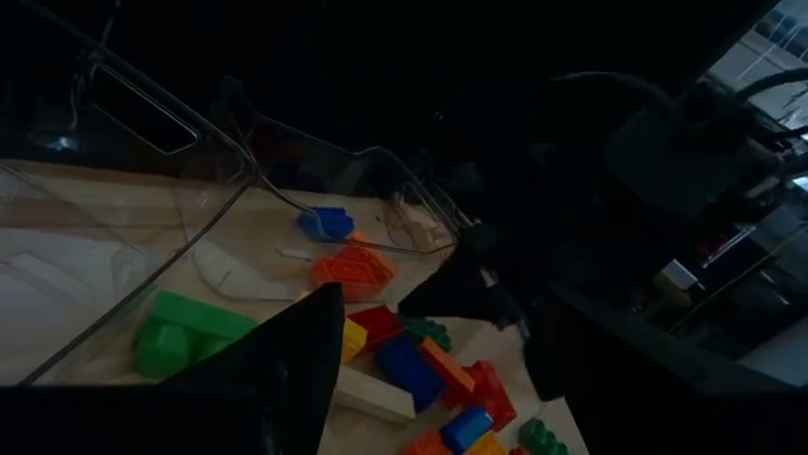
Which one, the blue block at (405,367) or the green block at (422,327), is farther from the gripper's fingertips? -> the green block
Which horizontal direction in the frame should the gripper slide to line up with the orange block at (456,377)? -> right
As seen in this image, should the gripper go down or up to line up with the orange block at (456,377)? -> down
